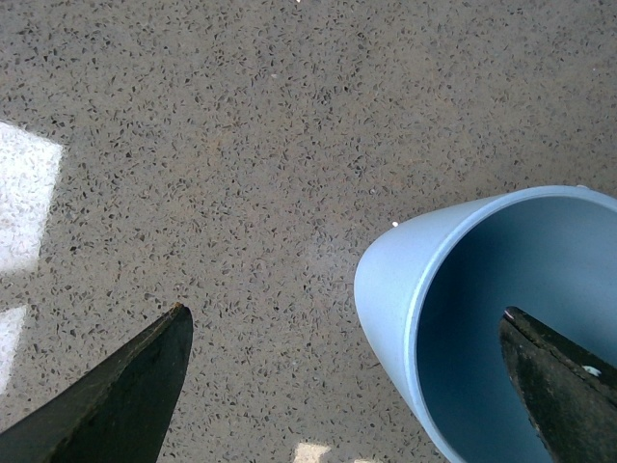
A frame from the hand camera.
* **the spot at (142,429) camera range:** 7.7 cm
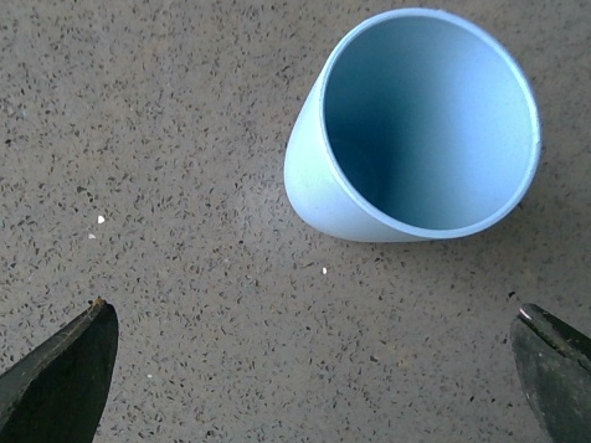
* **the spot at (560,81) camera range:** 31.0 cm
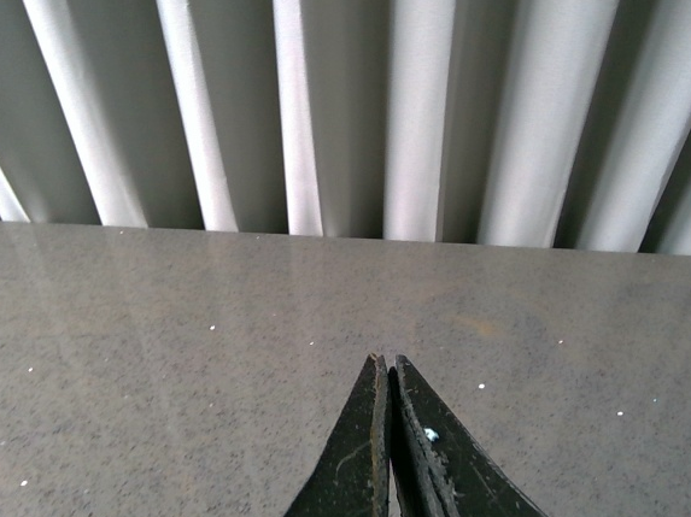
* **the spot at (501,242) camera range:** 64.8 cm
